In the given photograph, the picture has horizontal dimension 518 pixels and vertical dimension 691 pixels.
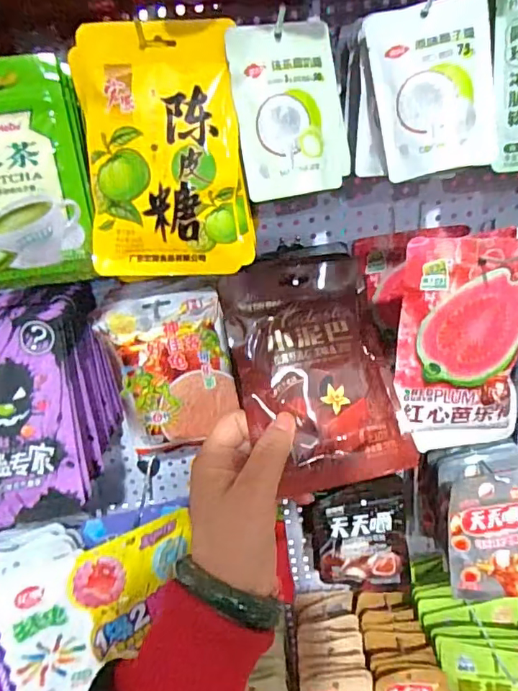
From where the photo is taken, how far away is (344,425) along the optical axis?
354mm

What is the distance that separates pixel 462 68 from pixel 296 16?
0.551 ft

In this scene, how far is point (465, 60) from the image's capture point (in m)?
0.340

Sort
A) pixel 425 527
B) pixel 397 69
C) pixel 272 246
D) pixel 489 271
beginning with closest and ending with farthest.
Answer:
pixel 397 69
pixel 489 271
pixel 272 246
pixel 425 527

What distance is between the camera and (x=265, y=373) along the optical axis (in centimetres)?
36.4

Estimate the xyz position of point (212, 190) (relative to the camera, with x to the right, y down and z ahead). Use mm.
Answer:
(-33, -109, 364)

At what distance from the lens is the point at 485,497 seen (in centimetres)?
48.9

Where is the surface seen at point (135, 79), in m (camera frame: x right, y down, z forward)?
(-0.083, -0.179, 0.347)

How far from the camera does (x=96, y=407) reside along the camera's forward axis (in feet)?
1.584

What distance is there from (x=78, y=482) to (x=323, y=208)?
334 millimetres

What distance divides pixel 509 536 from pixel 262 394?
0.323m

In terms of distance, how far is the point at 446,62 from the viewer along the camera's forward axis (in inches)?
13.41

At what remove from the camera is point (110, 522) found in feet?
1.725

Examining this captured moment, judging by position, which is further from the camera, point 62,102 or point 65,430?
point 65,430

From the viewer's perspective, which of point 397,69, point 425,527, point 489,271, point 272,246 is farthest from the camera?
point 425,527

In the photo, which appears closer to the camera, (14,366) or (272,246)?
(14,366)

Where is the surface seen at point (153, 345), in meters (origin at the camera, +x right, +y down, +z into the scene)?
(-0.090, 0.000, 0.441)

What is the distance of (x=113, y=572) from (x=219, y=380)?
8.30 inches

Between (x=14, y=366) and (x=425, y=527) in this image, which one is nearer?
(x=14, y=366)

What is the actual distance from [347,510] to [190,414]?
0.612ft

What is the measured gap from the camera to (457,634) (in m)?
0.557

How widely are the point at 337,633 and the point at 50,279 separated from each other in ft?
1.685

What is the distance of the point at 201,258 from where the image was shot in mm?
379
